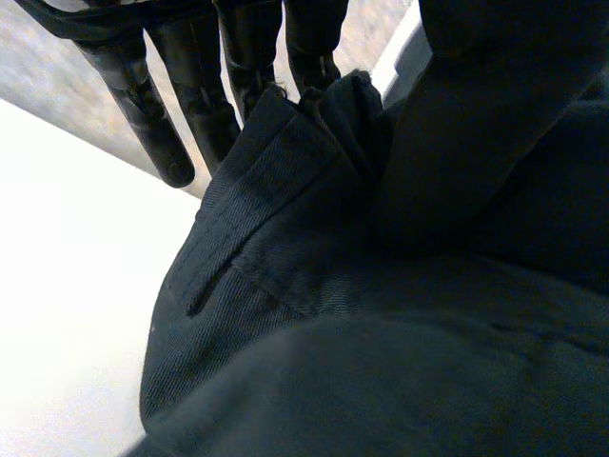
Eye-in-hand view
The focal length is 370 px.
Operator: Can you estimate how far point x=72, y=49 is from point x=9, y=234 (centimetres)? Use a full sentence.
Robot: A string stretched from point x=9, y=234 to point x=72, y=49 would measure 23.9 cm.
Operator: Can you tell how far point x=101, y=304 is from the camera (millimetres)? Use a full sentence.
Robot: Seen from the camera, point x=101, y=304 lies at a depth of 317 mm.
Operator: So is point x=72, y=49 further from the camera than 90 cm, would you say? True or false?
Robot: False.
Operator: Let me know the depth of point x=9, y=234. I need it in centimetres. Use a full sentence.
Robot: Relative to the camera, point x=9, y=234 sits at a depth of 29.8 cm.
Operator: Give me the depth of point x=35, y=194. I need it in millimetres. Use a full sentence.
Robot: In this image, the depth of point x=35, y=194 is roughly 336 mm.
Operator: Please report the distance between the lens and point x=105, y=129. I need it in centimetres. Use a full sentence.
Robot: The estimated depth of point x=105, y=129 from the camera is 44.4 cm.
